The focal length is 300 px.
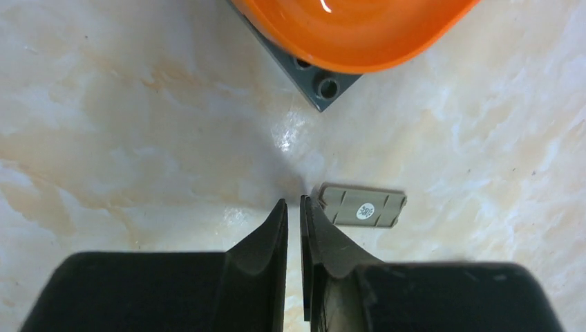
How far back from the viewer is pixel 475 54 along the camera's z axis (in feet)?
0.49

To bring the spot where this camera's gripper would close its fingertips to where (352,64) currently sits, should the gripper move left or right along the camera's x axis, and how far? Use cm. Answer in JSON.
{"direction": "right", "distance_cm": 1.9}

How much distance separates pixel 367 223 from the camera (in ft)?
0.58

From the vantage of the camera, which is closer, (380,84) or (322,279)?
(322,279)

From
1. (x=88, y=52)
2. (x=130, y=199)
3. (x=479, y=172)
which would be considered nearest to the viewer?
(x=88, y=52)

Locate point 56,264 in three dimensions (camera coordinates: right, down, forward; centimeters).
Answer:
(-10.5, 4.3, 12.8)

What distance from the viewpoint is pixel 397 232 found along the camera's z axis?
19.1 centimetres

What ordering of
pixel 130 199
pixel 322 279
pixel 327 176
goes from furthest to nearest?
pixel 327 176, pixel 130 199, pixel 322 279

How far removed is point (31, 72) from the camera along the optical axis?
9.7 centimetres

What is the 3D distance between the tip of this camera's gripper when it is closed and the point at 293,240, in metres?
0.03

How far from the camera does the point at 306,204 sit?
144mm

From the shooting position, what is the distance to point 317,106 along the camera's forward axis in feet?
0.41

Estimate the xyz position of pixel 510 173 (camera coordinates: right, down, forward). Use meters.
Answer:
(0.144, 0.005, 0.201)

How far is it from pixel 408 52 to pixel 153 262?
0.10 m

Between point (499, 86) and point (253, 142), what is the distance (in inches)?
5.45

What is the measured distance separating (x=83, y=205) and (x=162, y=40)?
74 millimetres

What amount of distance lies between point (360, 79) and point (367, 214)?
7.8 centimetres

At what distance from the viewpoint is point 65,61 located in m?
0.10

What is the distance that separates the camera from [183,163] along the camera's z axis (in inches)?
4.99

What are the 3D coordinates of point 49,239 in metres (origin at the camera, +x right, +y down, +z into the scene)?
(-0.103, 0.031, 0.123)

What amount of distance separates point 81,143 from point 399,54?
0.12 metres

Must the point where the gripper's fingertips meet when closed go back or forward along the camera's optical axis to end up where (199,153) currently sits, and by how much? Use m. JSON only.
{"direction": "back", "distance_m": 0.022}

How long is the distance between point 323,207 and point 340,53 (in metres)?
0.09

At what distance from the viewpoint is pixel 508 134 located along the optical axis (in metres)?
0.18

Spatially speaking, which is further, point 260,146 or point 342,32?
point 260,146

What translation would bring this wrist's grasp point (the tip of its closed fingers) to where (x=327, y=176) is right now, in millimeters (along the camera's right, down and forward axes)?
(15, -14, 4)

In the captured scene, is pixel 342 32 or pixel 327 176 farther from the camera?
pixel 327 176
